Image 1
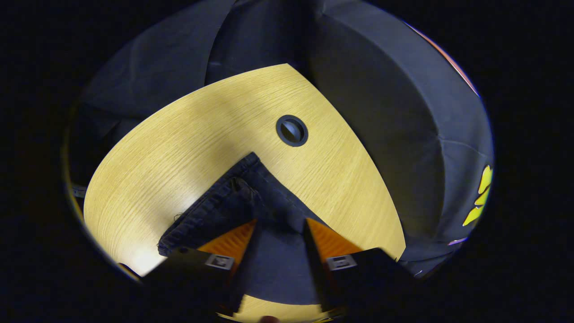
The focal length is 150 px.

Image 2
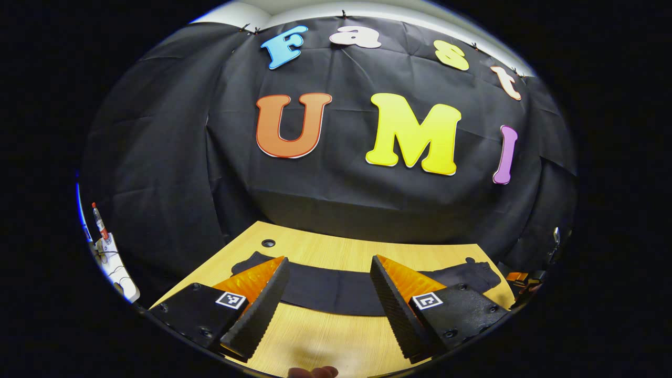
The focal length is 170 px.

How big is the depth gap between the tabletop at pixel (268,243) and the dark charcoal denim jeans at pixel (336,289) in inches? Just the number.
7.0

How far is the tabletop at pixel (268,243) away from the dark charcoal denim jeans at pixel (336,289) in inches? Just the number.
12.9

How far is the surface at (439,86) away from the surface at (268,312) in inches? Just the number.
32.0

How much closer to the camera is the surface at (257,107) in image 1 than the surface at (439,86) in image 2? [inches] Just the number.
8.6

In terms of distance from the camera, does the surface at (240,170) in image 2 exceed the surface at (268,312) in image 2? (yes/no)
yes

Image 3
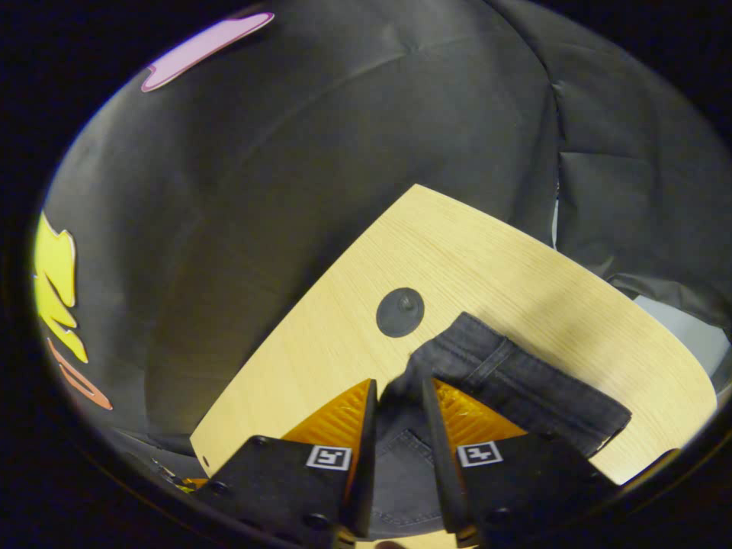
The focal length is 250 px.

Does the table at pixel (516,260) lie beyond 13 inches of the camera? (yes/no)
no

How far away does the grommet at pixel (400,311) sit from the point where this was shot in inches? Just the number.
9.6

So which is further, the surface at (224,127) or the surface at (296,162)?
surface at (296,162)

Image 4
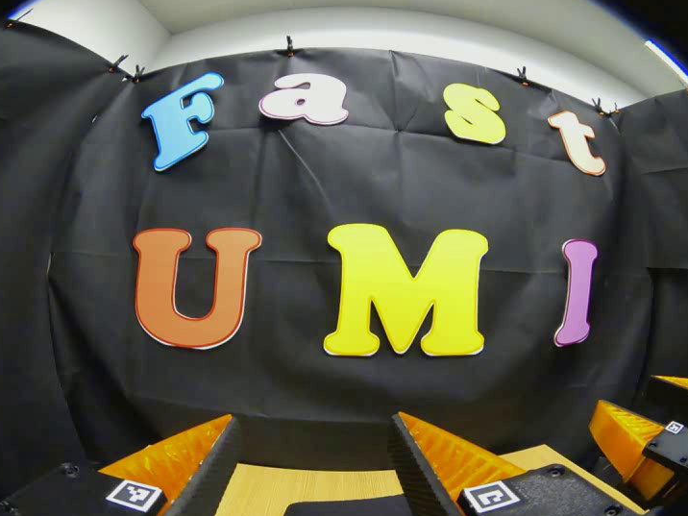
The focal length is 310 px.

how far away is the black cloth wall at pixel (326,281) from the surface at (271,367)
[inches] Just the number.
9.1

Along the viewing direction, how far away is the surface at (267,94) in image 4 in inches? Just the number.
28.2

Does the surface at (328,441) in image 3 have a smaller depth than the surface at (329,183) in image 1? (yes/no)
yes

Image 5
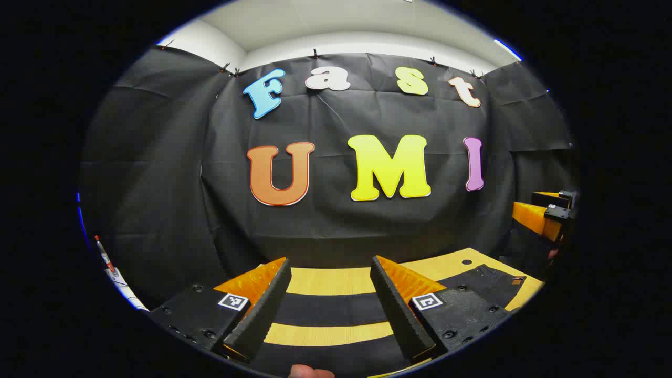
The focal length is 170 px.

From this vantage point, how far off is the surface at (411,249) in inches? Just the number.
28.2

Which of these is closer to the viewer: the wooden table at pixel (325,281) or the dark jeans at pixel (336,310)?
dark jeans

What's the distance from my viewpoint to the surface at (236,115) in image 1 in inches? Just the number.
7.8

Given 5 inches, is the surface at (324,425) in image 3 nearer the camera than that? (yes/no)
yes

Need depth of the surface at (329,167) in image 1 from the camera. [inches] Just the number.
10.5

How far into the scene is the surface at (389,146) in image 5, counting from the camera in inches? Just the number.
28.6

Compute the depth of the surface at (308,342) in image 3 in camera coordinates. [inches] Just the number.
12.5

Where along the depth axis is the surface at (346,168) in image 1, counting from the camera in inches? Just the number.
11.6

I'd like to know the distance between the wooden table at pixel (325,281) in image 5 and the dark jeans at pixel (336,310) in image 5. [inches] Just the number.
8.5

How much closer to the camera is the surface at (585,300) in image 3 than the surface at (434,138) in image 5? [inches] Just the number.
23.3

